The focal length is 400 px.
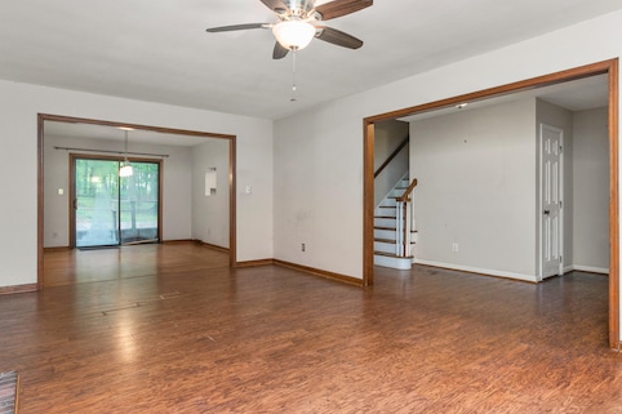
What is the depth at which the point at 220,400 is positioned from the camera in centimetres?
220

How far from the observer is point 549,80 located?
3.15m

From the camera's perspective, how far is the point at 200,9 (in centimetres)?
273

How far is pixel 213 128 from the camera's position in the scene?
19.9ft

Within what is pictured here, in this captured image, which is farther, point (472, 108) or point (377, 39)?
point (472, 108)

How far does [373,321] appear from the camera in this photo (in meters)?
3.56

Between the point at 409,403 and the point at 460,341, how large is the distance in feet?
3.60

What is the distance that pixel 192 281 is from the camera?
529 centimetres

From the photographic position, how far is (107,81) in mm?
4478

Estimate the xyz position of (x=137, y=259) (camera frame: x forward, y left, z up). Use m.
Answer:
(7.13, 3.07, -0.93)

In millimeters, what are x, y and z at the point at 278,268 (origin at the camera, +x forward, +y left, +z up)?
(6253, 510, -955)

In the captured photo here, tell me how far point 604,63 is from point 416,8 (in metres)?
1.44

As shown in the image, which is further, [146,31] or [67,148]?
[67,148]

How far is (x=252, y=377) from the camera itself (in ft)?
8.12

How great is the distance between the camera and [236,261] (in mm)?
6340

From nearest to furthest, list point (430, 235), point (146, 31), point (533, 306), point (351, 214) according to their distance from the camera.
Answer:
point (146, 31)
point (533, 306)
point (351, 214)
point (430, 235)

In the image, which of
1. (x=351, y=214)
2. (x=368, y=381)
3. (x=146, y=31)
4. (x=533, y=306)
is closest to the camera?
(x=368, y=381)

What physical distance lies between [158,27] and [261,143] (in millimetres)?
3561

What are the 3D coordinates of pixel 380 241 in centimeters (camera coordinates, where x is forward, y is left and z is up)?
(652, -112, -56)

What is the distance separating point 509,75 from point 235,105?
11.7ft

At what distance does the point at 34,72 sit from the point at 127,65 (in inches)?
44.9

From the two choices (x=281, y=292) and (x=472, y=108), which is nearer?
(x=281, y=292)

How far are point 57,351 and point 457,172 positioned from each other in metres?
5.31
